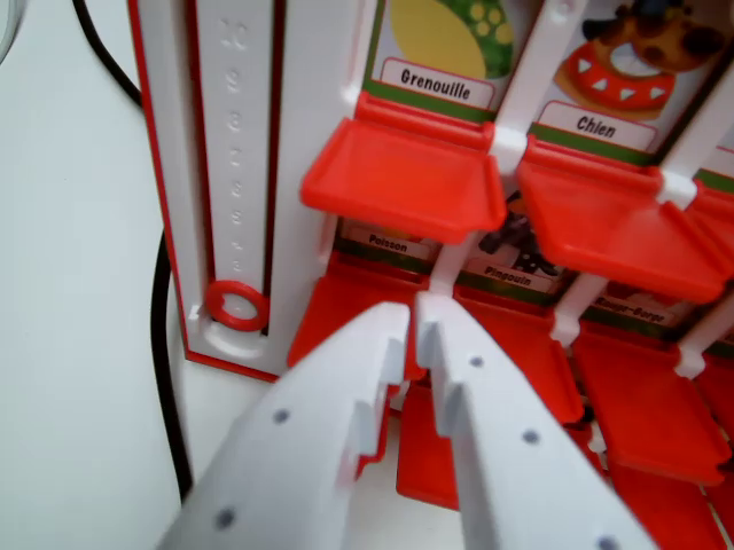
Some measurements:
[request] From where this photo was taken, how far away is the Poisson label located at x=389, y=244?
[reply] 9.9 cm
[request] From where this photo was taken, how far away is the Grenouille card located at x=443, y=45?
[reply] 7.0 cm
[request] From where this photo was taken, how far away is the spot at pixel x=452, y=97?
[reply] 7.5 cm
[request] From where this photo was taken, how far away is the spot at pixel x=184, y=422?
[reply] 13.8 cm
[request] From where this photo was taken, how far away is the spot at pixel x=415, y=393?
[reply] 12.0 cm
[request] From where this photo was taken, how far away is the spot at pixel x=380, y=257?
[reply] 10.2 cm
